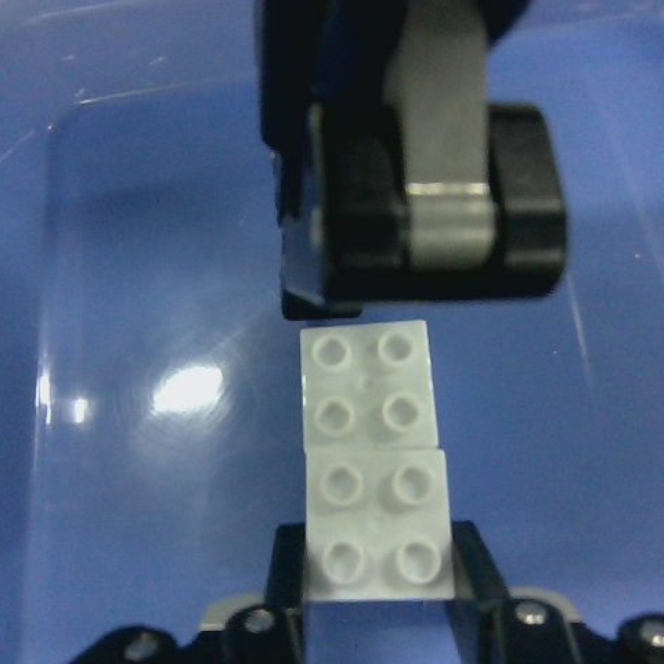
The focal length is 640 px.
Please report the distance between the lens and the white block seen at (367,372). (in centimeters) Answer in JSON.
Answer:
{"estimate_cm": 15.4}
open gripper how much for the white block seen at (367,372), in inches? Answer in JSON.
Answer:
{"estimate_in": 1.2}
